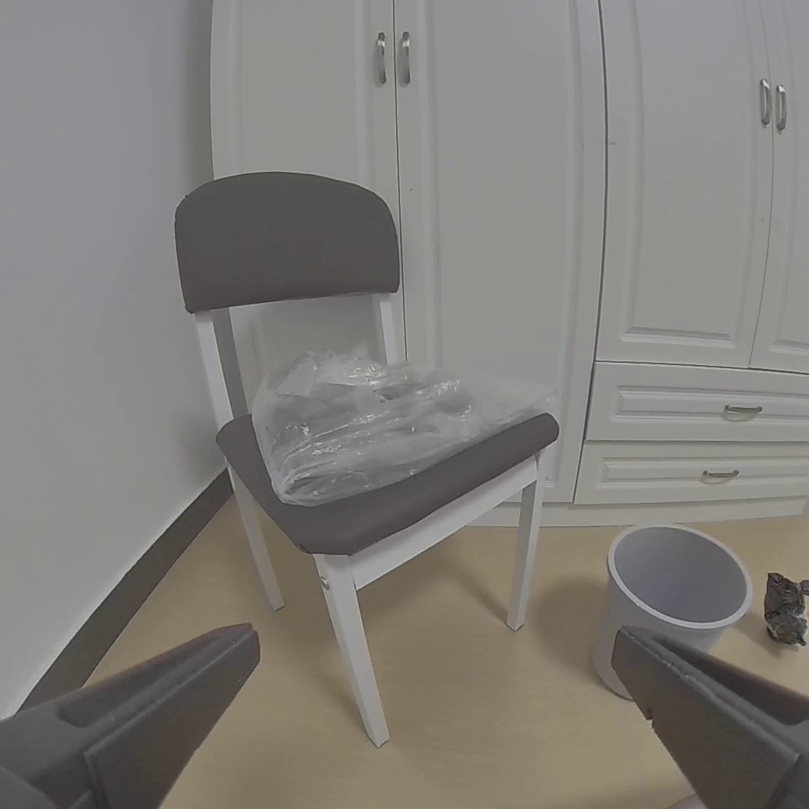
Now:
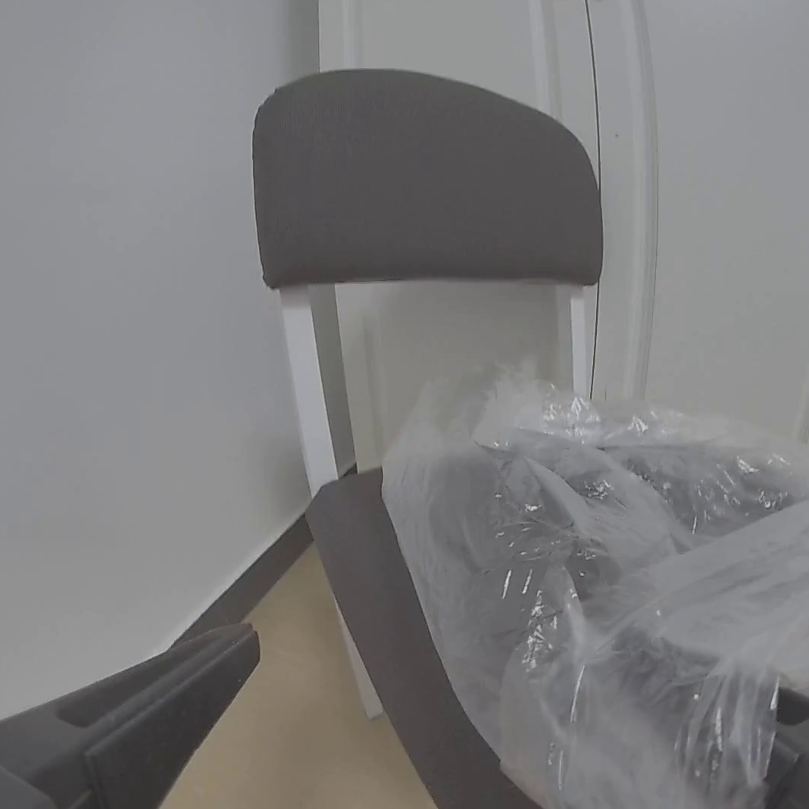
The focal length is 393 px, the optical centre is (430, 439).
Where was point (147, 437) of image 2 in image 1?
[98, 416]
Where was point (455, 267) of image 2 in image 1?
[295, 292]
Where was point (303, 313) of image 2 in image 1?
[208, 326]
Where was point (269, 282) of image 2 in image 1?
[188, 309]
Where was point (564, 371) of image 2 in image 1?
[381, 352]
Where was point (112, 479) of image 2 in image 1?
[76, 446]
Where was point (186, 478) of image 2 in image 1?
[126, 447]
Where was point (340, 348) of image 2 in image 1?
[234, 343]
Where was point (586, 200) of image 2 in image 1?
[386, 238]
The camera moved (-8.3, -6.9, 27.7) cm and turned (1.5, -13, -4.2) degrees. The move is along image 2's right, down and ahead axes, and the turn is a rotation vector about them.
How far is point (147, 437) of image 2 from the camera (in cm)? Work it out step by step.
Match in image 1: (98, 416)
Lens distortion: too large to triangulate
Depth by eye ~ 51.3 cm
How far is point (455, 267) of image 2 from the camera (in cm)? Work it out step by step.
Match in image 1: (295, 292)
Lens distortion: too large to triangulate
Depth by eye ~ 34.5 cm
